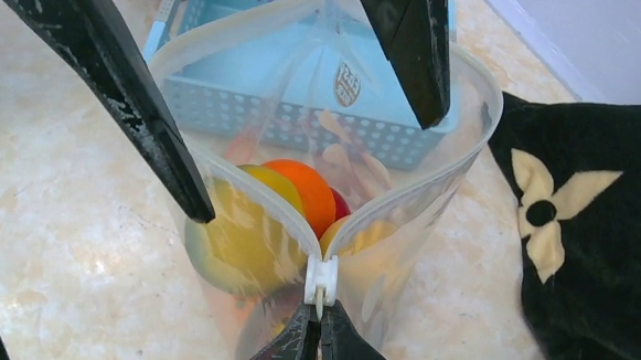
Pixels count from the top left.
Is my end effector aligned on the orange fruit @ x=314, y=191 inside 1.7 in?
No
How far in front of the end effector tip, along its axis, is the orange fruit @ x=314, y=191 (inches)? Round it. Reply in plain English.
Along the tool axis, the orange fruit @ x=314, y=191 sits beyond the tool tip by 5 in.
